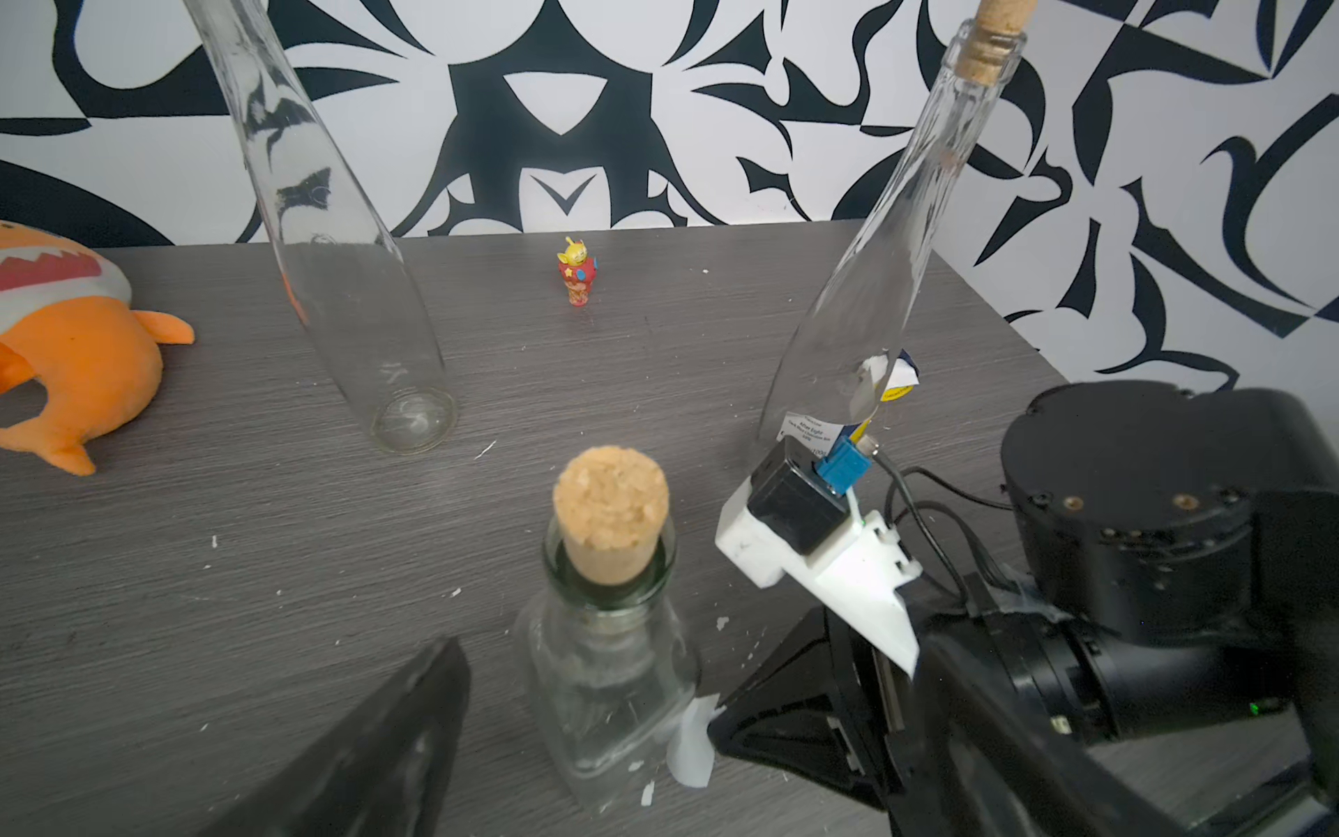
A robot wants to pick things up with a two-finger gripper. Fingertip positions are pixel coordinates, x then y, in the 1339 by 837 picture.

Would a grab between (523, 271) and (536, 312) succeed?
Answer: No

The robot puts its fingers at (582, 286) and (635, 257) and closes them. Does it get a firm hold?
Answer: No

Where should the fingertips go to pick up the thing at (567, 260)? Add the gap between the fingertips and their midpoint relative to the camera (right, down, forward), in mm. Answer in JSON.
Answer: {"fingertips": [[552, 294], [603, 260]], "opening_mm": 83, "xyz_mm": [-116, -131, 523]}

